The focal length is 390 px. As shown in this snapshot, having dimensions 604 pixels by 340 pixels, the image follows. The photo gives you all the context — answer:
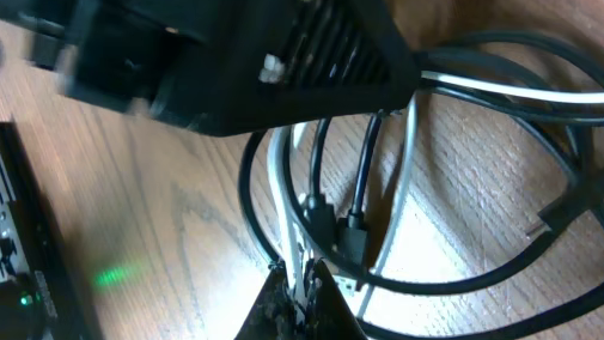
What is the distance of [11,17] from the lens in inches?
3.08

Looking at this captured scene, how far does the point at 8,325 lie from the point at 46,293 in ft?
0.10

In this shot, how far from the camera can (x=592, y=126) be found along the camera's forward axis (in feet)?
0.41

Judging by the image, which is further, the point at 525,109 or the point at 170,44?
the point at 525,109

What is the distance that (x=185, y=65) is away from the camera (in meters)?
0.08

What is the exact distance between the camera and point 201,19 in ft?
0.26

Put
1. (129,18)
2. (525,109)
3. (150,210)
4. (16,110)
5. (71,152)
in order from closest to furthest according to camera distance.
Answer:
(129,18) < (525,109) < (150,210) < (71,152) < (16,110)

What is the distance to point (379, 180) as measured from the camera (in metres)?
0.18

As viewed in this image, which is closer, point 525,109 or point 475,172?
point 525,109

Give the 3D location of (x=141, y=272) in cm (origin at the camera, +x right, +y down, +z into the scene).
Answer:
(-11.8, 7.5, 28.3)

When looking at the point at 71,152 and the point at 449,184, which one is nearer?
the point at 449,184

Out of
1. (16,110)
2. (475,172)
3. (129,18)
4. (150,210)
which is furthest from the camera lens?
(16,110)

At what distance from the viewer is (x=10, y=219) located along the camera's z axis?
1.134 ft

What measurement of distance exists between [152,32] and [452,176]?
127 mm

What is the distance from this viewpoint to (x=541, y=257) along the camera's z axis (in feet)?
0.47

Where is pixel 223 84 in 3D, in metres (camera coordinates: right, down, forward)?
(-0.018, -0.019, 0.086)

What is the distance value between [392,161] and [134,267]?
0.22 meters

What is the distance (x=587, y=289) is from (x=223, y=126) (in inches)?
5.32

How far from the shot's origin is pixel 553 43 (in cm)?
13.5

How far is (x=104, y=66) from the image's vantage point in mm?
70

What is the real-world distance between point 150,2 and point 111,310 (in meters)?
0.30

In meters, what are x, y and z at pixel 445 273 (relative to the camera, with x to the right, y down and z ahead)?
(0.059, 0.042, 0.163)

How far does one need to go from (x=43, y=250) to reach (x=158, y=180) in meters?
0.17
